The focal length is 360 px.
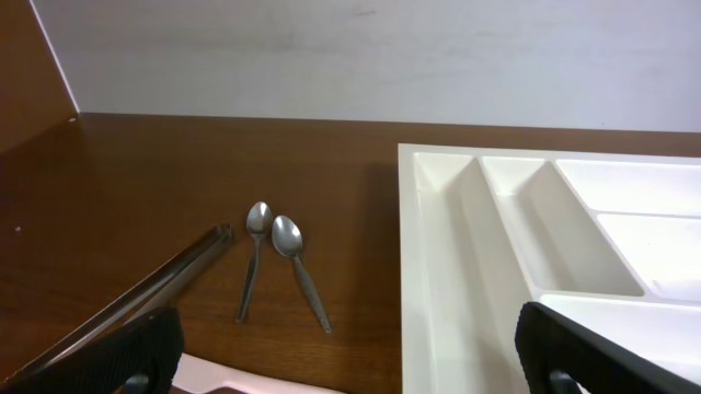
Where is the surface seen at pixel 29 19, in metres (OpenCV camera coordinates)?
(-0.528, -0.293, 0.577)

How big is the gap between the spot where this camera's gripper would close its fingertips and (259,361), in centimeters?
19.8

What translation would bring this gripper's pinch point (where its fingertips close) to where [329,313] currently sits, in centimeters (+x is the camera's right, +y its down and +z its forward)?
(-1.8, 6.2, 19.9)

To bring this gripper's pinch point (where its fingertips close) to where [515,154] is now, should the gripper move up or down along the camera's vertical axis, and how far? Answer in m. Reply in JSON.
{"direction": "up", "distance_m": 0.085}

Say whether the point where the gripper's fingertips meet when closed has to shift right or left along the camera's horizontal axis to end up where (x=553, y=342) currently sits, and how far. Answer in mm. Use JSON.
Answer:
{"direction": "right", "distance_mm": 46}

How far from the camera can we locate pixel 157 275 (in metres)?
0.324

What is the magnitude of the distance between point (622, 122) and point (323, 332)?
2.004 feet

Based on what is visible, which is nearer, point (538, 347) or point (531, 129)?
point (538, 347)

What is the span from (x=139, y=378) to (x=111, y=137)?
2.035ft

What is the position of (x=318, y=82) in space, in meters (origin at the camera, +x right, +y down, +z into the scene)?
(-0.057, -0.194, 0.598)

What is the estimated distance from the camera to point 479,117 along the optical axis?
605mm

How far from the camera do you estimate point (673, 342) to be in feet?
0.830

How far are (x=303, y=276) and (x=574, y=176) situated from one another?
1.092 ft

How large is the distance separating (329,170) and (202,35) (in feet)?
1.065

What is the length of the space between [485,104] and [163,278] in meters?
0.531

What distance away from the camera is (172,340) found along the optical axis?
3.59 inches

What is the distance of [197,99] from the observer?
2.073 feet

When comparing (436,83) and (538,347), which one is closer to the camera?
(538,347)

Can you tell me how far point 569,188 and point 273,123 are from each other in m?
0.455

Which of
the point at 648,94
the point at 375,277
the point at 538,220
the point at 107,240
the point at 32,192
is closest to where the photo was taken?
the point at 375,277

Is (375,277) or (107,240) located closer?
(375,277)

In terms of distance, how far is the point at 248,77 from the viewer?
60.4cm

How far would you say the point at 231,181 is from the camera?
1.525ft

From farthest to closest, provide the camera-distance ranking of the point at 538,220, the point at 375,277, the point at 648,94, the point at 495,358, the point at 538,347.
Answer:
the point at 648,94 > the point at 538,220 > the point at 375,277 > the point at 495,358 > the point at 538,347

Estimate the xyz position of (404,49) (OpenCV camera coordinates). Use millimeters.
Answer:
(83, -233, 558)

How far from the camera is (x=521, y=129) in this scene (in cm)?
59.2

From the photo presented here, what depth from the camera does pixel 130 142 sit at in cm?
55.7
